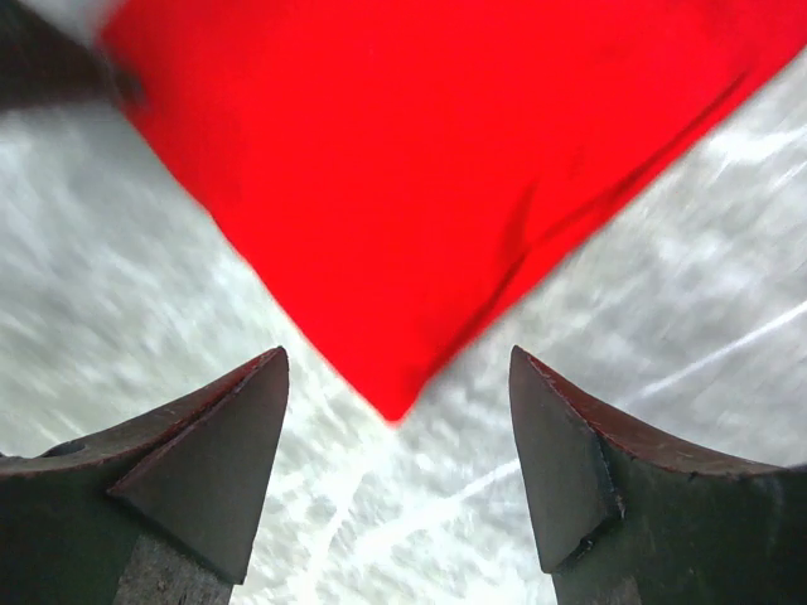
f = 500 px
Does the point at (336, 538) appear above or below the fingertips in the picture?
below
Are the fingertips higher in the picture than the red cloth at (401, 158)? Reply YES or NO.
NO
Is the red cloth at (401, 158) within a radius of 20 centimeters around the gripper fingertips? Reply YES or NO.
YES
